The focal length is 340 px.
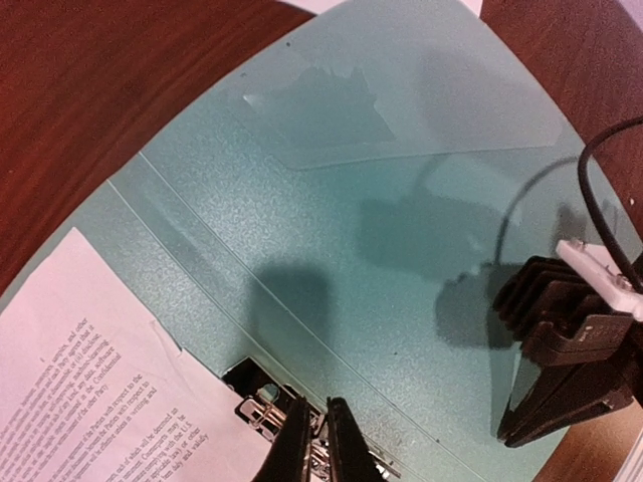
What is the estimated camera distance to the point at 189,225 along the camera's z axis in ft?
0.483

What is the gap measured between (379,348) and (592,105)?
0.889 feet

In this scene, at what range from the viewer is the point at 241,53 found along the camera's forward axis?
16.3cm

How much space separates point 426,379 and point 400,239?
0.072 meters

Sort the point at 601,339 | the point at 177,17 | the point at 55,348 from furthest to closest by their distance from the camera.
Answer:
the point at 177,17, the point at 55,348, the point at 601,339

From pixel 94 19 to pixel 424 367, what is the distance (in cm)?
27.7

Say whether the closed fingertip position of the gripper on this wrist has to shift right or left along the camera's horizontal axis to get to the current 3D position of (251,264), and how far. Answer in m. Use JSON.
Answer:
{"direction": "left", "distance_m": 0.030}

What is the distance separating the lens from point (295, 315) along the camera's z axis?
15.0 cm

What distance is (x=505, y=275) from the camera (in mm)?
173

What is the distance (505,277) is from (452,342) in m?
0.049

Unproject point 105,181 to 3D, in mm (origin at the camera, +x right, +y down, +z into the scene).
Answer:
(-102, -26, 142)

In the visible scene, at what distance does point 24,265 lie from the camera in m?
0.129

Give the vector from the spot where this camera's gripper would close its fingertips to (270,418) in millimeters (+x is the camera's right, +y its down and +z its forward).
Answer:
(-22, 29, 45)

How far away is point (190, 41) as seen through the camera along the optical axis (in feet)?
0.523

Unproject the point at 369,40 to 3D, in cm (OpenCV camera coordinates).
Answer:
(3.0, -11.5, 17.8)

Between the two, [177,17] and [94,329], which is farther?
[177,17]

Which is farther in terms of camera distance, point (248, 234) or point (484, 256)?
point (484, 256)

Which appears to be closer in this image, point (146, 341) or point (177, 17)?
point (146, 341)

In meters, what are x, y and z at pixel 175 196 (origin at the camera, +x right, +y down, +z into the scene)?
(-0.066, -0.018, 0.147)

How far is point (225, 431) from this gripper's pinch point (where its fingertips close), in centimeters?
6.9

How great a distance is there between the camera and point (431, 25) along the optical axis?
18.9cm

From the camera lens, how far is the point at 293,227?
15.5 cm

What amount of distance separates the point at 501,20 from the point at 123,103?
0.893 feet

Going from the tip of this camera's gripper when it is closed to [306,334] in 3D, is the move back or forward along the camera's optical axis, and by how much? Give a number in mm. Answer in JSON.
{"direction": "forward", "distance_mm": 57}

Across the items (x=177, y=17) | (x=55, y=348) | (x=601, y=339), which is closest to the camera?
(x=601, y=339)

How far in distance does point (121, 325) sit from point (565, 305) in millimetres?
171

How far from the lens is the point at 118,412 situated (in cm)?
12.4
